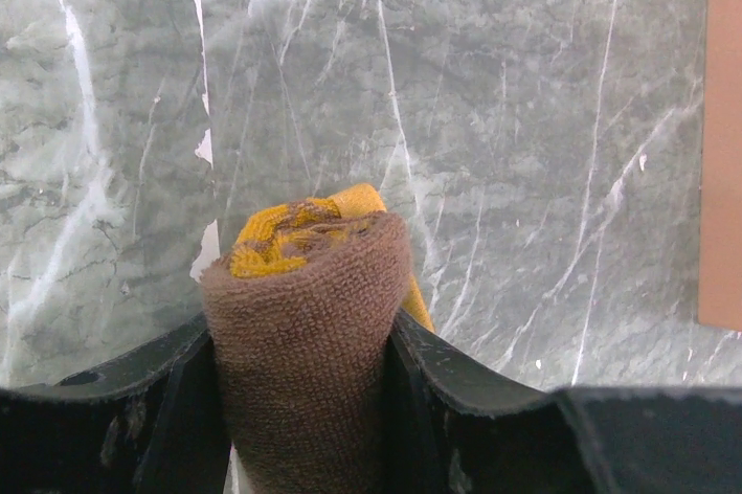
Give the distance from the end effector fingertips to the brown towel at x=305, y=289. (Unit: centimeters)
approximately 5.0 centimetres
